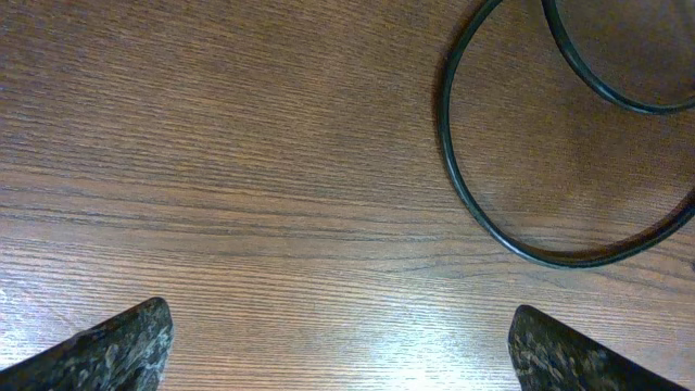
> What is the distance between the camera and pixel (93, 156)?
14.4 cm
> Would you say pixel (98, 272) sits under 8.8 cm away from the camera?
No
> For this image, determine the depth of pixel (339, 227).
17.2 cm
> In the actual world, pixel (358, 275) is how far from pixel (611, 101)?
16.1 cm
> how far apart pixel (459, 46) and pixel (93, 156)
16.8 cm
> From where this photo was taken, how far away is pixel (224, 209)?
15.9 cm
